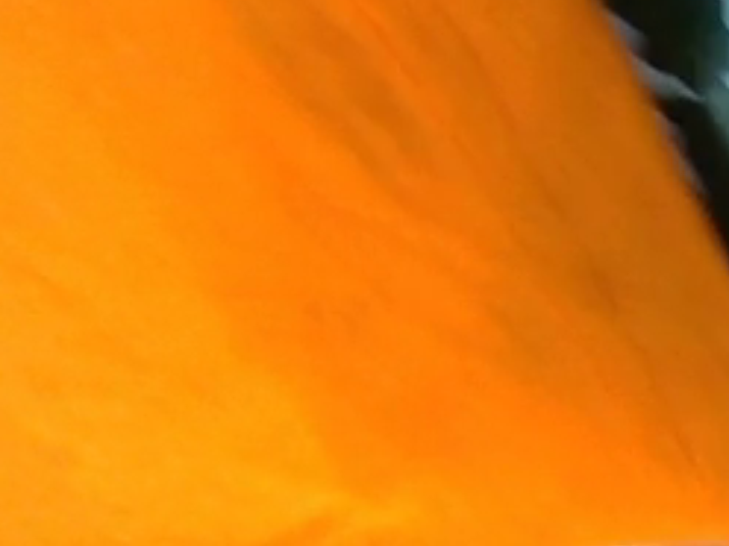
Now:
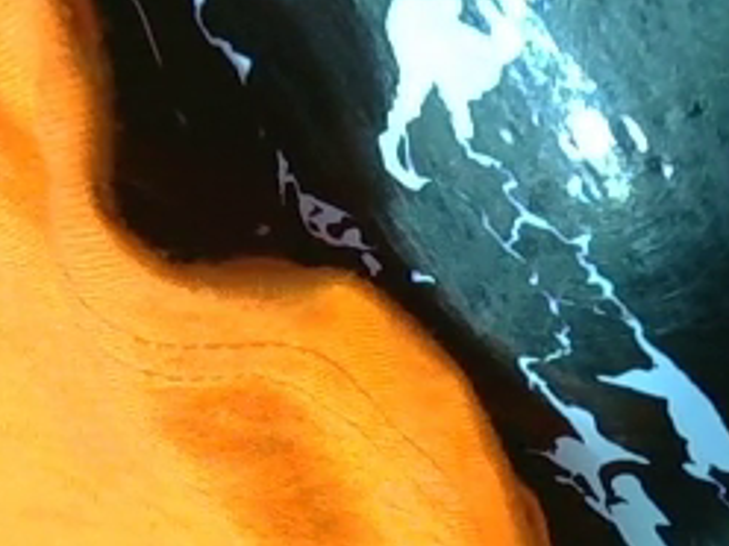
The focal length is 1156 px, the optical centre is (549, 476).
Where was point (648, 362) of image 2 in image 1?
out of view
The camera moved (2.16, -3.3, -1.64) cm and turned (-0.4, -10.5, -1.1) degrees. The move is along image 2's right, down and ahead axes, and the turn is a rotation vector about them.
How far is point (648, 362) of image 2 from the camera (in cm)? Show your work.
Same point in image 1: out of view, so can't triangulate
Depth ≈ 10.2 cm
